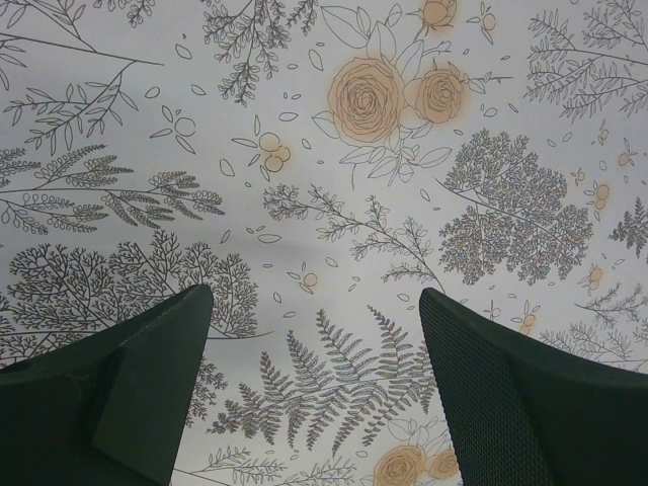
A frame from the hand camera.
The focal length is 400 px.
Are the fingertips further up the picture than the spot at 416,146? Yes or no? no
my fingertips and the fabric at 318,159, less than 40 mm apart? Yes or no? no
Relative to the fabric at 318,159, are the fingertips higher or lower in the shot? lower
